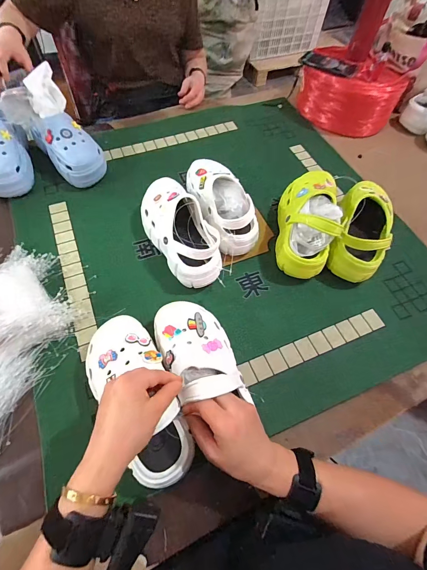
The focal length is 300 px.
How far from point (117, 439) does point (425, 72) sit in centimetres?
120.2

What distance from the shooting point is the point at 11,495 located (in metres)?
0.426

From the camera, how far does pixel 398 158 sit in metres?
0.891

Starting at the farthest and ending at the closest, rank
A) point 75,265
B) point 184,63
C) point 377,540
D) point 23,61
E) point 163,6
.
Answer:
point 184,63 → point 163,6 → point 23,61 → point 75,265 → point 377,540

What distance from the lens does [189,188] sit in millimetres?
683

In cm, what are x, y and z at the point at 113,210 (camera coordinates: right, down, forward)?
(-23.6, -17.5, 70.7)

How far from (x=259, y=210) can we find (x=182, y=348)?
413mm

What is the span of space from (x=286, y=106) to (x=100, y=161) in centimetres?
63.3

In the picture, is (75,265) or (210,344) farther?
(75,265)

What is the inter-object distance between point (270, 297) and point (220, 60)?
6.525 ft

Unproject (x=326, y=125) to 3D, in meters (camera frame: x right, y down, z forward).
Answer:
(0.360, -0.509, 0.952)

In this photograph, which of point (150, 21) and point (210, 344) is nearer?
point (210, 344)

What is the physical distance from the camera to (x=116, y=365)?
448mm

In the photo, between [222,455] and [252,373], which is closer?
[222,455]

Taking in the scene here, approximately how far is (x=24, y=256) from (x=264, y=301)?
49.8 centimetres

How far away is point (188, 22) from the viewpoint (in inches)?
38.17

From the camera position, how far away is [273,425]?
0.487m

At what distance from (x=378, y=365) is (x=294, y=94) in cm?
83.6

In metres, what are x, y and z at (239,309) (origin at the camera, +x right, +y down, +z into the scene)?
(0.051, 0.049, 0.588)

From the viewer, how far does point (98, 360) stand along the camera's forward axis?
0.460 metres

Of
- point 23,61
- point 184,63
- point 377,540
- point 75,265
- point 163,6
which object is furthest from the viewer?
point 184,63

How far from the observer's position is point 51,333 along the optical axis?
0.530 metres

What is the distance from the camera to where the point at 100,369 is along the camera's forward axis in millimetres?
451
